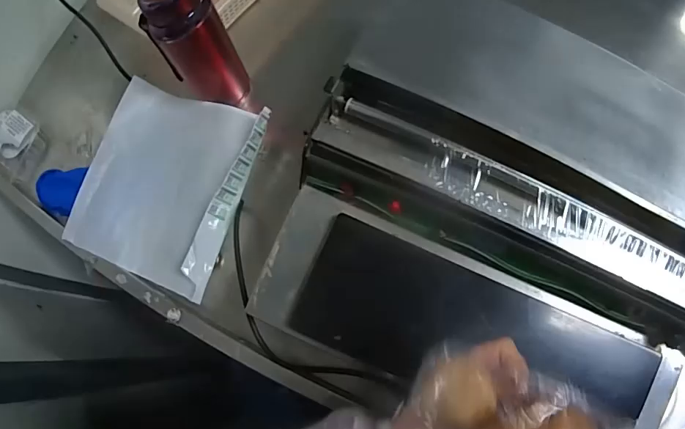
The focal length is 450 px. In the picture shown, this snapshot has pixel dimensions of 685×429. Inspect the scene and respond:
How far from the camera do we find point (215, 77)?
561mm

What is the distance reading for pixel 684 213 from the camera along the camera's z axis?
37.5 centimetres

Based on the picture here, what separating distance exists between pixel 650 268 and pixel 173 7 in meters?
0.568

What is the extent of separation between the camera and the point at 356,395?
0.530 metres

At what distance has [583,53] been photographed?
1.483 ft

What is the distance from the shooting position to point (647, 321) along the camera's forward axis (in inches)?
15.49

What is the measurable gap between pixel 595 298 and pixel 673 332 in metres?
0.108

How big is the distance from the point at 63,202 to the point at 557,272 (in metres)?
0.655

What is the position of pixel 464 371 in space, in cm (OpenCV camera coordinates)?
(6.9, 9.2, 24.6)

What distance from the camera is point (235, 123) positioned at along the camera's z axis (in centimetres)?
57.0

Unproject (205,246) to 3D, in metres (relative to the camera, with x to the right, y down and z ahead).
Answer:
(-0.168, 0.037, 0.531)

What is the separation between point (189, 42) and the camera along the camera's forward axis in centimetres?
47.9

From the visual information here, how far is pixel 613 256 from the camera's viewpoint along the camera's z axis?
375 millimetres

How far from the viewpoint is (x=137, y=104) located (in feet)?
1.888

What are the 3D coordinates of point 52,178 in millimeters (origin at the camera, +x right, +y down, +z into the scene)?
(-467, -62, 607)
